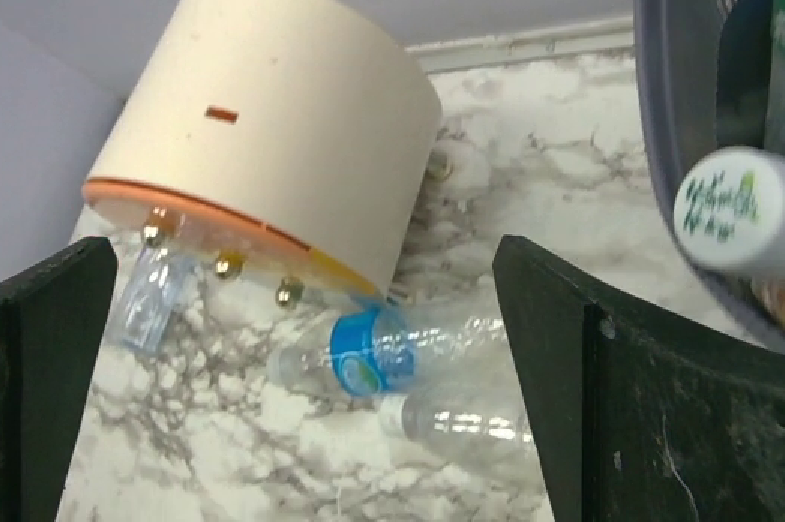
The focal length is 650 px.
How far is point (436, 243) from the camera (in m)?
0.567
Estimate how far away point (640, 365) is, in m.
0.082
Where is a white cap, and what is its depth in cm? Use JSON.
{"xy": [757, 210], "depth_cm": 14.5}
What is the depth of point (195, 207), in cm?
39.3
